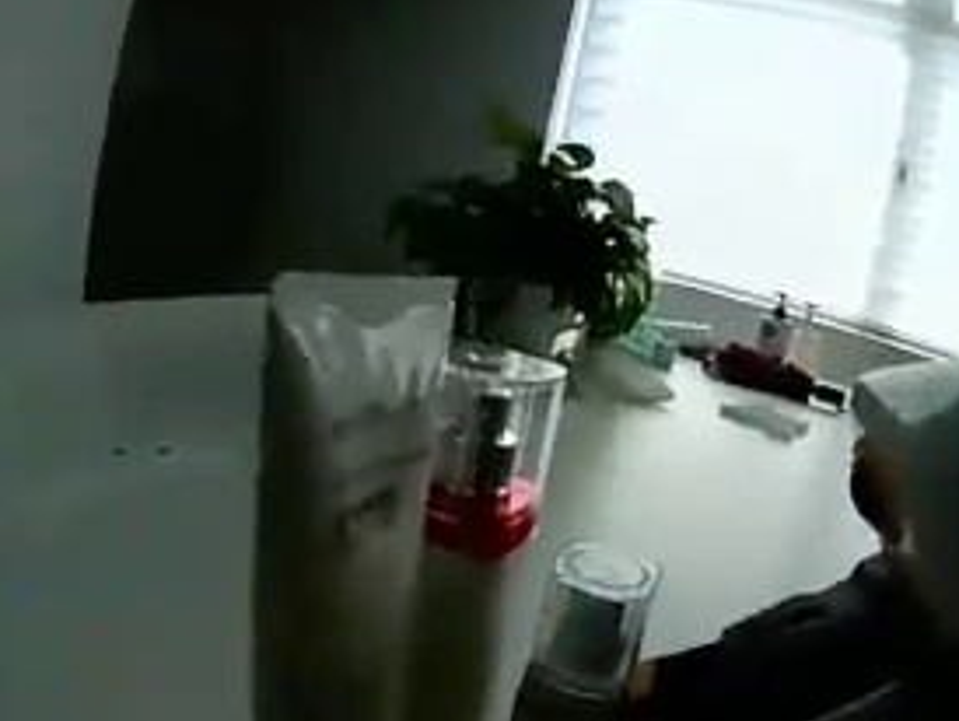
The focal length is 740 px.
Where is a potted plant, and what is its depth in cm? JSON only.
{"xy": [544, 239], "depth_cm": 95.6}
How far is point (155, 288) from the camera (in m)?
2.77
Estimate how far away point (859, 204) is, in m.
2.12
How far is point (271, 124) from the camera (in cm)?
268.6
